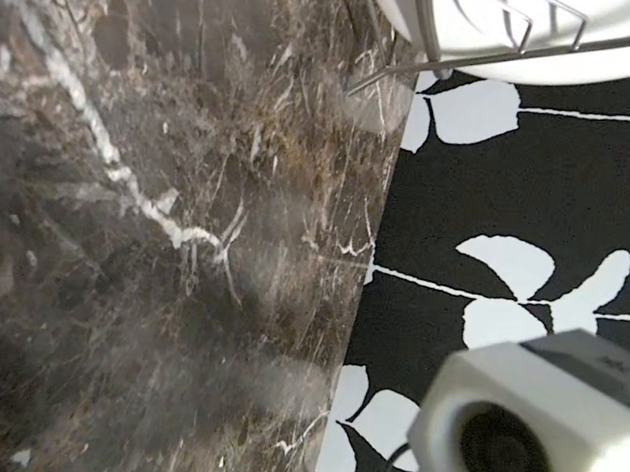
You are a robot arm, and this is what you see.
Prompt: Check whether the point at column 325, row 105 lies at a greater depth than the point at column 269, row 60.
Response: Yes

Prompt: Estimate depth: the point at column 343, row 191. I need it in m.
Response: 0.435

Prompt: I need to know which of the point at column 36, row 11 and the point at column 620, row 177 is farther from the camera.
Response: point at column 620, row 177

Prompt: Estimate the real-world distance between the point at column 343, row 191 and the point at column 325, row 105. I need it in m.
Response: 0.105

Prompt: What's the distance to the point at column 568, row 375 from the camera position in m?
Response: 0.113

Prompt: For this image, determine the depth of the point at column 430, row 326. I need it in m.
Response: 0.673

